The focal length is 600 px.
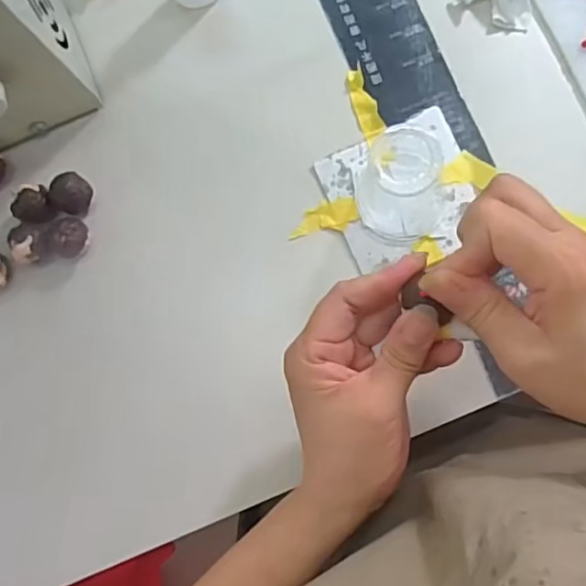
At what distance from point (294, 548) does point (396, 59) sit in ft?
1.003

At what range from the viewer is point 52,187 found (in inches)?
15.58

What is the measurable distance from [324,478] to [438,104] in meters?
0.246

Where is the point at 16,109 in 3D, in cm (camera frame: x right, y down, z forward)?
(-17.4, -11.7, 40.0)

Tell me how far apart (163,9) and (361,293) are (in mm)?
277

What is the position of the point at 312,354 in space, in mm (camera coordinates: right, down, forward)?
(10, 29, 279)

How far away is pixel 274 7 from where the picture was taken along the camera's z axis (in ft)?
1.351

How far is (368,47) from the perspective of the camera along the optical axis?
0.397 m

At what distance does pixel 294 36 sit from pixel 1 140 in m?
0.205

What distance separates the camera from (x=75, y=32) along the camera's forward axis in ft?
1.405

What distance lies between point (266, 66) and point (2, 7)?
15.6 centimetres

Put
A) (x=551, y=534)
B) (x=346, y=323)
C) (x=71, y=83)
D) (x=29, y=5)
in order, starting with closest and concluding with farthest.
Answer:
(x=551, y=534)
(x=346, y=323)
(x=29, y=5)
(x=71, y=83)

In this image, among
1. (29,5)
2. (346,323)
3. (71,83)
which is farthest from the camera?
(71,83)

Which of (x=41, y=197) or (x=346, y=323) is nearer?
(x=346, y=323)

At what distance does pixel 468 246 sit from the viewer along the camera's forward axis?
243mm

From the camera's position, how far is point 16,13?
33.3 centimetres

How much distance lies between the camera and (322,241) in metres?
0.379

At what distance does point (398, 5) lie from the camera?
39.8 cm

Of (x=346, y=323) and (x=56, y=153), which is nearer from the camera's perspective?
(x=346, y=323)

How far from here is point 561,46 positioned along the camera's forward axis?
0.371 meters

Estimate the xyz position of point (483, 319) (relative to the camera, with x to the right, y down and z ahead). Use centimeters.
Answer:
(8.3, 1.1, 25.1)

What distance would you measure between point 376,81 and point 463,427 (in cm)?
24.6

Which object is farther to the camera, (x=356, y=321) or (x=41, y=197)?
(x=41, y=197)
